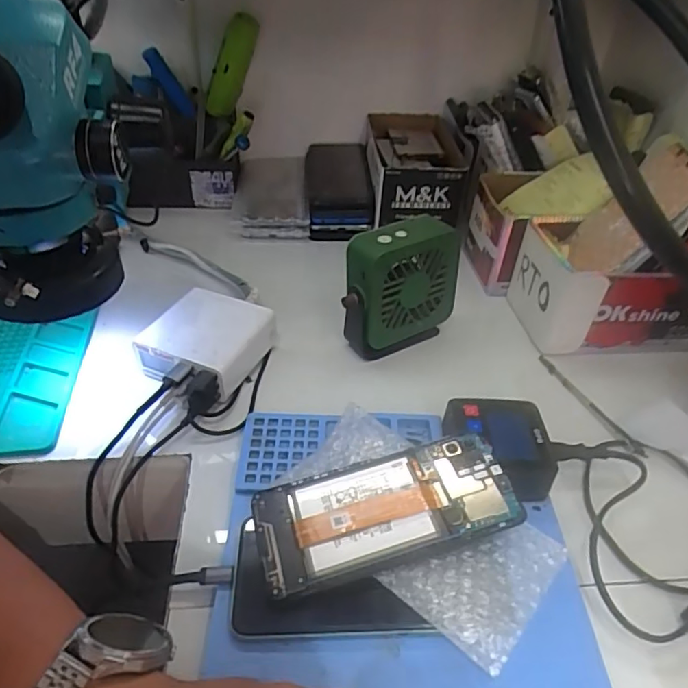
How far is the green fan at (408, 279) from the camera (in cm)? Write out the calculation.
Edge pixels: (402, 219), (402, 349)
Real size parallel to the image plane ≈ 11.5 cm
Size in pixels = 349 - 219 = 130 px
Focal length ≈ 550 px
Distance from the camera = focal length · real size / size in pixels = 550 · 11.5 / 130 = 48.7 cm
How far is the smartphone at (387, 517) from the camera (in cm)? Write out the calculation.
Edge pixels: (258, 552), (508, 479)
Real size parallel to the image plane ≈ 16.2 cm
Size in pixels = √((508 - 258)² + (552 - 479)²) = 260 px
Distance from the camera = focal length · real size / size in pixels = 550 · 16.2 / 260 = 34.3 cm
